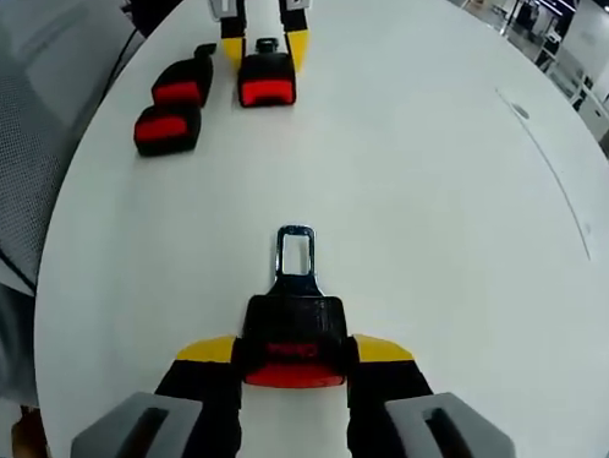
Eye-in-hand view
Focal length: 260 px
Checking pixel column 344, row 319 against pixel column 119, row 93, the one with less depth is pixel column 344, row 319.
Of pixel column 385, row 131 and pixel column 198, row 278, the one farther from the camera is pixel column 385, row 131.
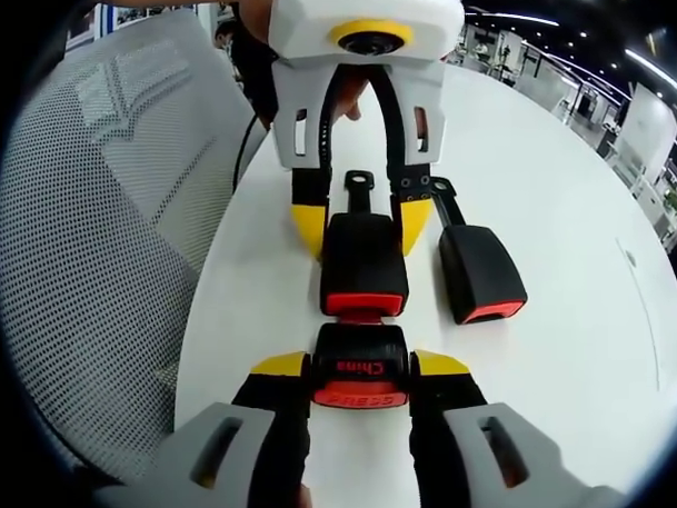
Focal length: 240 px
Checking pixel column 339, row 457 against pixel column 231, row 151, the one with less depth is pixel column 339, row 457.
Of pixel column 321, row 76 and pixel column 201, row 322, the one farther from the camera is pixel column 201, row 322.
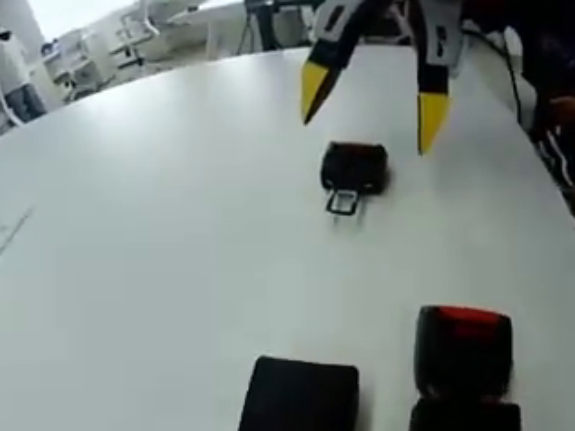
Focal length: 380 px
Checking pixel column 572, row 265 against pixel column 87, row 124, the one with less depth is pixel column 572, row 265.
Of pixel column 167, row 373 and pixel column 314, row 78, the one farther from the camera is pixel column 314, row 78.
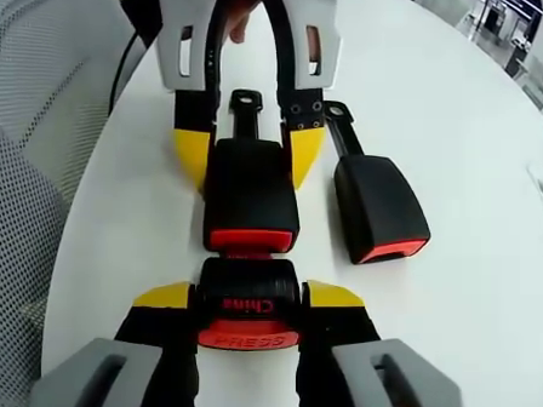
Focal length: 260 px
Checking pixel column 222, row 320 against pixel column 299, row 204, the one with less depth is pixel column 222, row 320.
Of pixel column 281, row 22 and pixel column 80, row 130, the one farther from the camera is pixel column 80, row 130.
